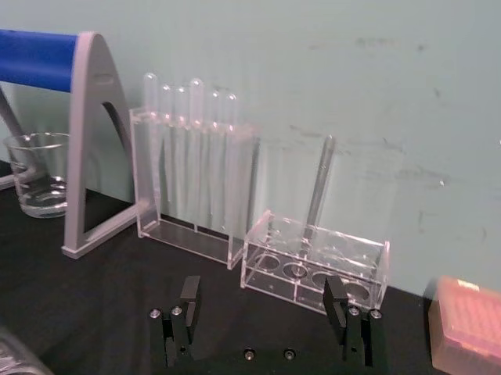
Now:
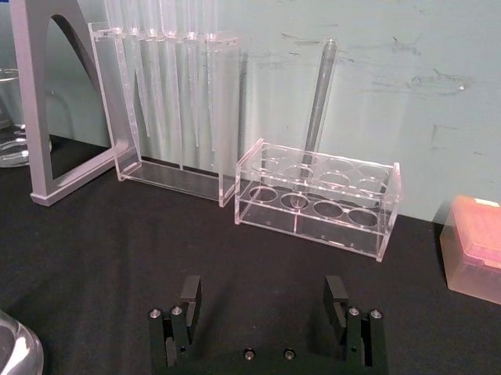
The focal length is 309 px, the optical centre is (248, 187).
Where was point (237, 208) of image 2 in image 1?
[243, 272]
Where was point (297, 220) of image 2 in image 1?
[297, 289]
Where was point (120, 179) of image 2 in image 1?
[140, 236]
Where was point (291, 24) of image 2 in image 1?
[298, 119]
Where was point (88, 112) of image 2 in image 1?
[117, 171]
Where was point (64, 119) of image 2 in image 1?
[95, 175]
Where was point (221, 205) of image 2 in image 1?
[229, 268]
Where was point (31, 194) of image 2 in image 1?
[62, 247]
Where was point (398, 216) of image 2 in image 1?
[391, 288]
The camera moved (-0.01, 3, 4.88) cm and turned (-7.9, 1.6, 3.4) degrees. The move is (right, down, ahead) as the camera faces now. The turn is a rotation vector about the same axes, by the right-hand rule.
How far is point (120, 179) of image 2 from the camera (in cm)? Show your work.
Same point in image 1: (140, 236)
Lens distortion: small
With the camera's turn undone = (140, 236) rotated by (7.9, -1.6, -3.4) degrees = (134, 200)
Shift in y = 200 - 179 = 21 px
Pixels from centre = 200 - 187 = 13 px
Depth = (focal length * move down - pixels from centre * move ahead) / shift = (309 * 3 - 13 * 4.88) / 21 = (927 - 63.44) / 21 = 863.56 / 21 = 41.1 cm
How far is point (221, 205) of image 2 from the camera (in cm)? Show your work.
Same point in image 1: (229, 268)
Lens distortion: small
With the camera's turn undone = (229, 268) rotated by (7.9, -1.6, -3.4) degrees = (224, 225)
Shift in y = 225 - 205 = 20 px
Pixels from centre = 225 - 187 = 38 px
Depth = (focal length * move down - pixels from centre * move ahead) / shift = (309 * 3 - 38 * 4.88) / 20 = (927 - 185.44) / 20 = 741.56 / 20 = 37.1 cm
